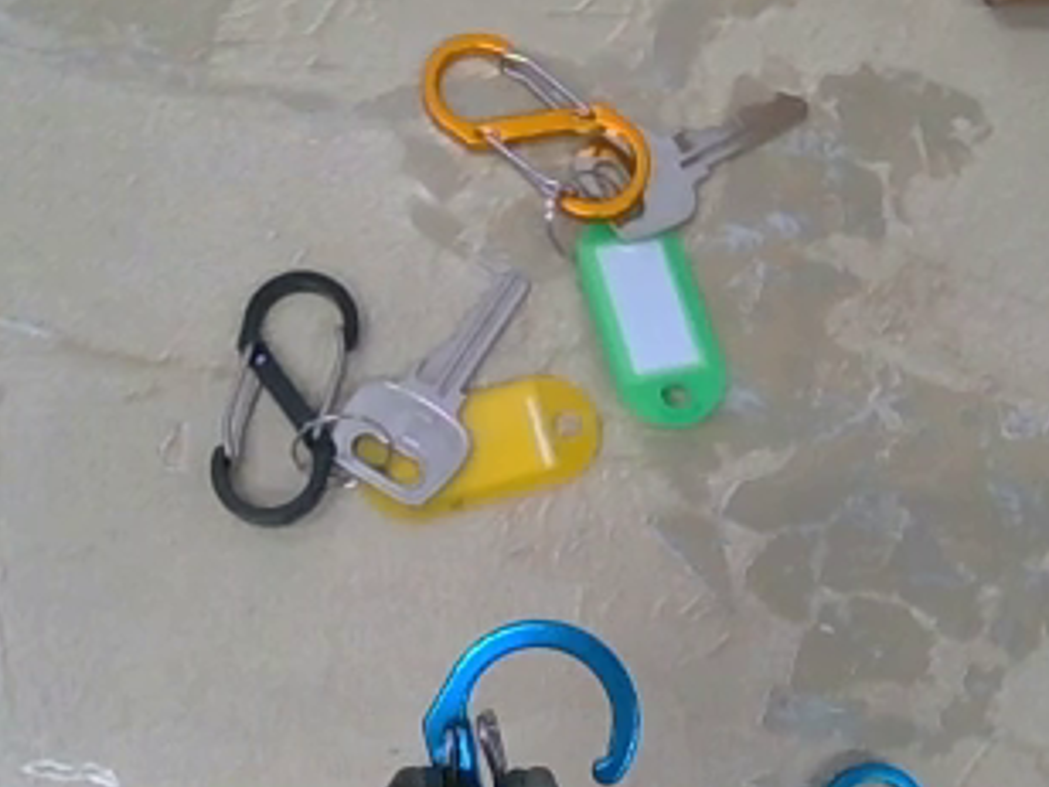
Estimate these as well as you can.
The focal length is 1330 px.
To centre the black clip at x=257, y=369 in the photo, should the black clip at x=257, y=369 be slid left or right, as seen from the camera? right
Nudging the black clip at x=257, y=369 so it sits nearer the image's vertical centre line means moving it which way, right or left? right
